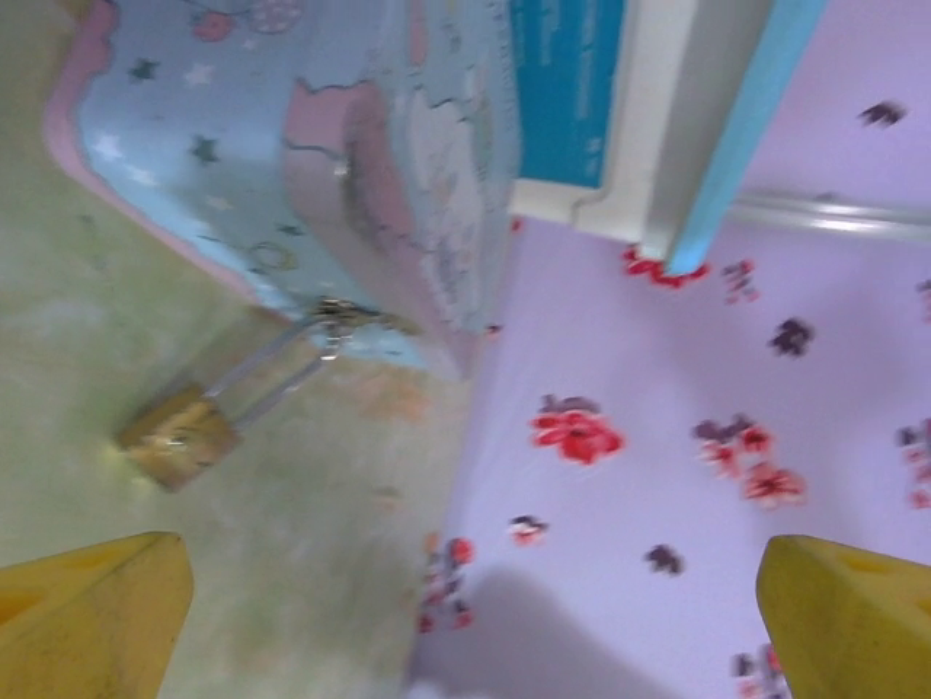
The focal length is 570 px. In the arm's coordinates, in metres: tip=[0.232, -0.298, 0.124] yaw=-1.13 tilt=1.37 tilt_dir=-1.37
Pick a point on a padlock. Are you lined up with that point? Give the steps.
Padlock: pixel (185, 433)
Where the gripper would land if lowered vertically: left of the image
Offset right in the image ≈ 0.034 m
Offset up in the image ≈ -0.041 m
Image right, in the arm's axes = (cos(yaw), sin(yaw)) = (cos(-1.13), sin(-1.13)) = (0.427, -0.904)
Image up, in the arm's axes = (-sin(yaw), cos(yaw)) = (0.904, 0.427)
Move = offset right * image right + offset up * image up = 0.034 * (0.427, -0.904) + (-0.041) * (0.904, 0.427) = (-0.023, -0.048) m
New position = tip + move = (0.232, -0.298) + (-0.023, -0.048) = (0.209, -0.346) m
Distance to move = sqrt((-0.023)^2 + (-0.048)^2) = 0.053 m
Lined up (within 0.02 m)? 0.053 >= 0.02, so no
